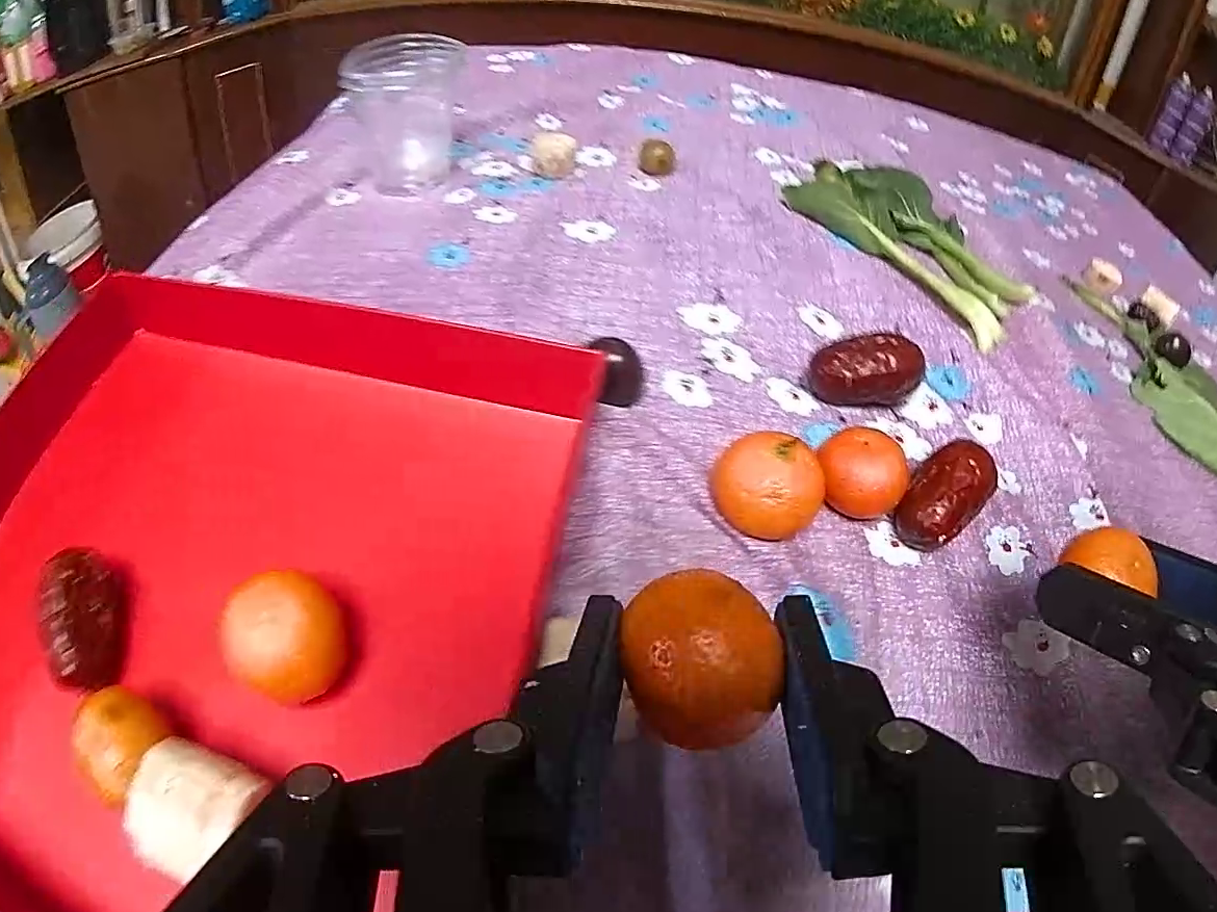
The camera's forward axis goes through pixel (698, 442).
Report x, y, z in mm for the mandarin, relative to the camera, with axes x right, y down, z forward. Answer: (0, 34, 98)
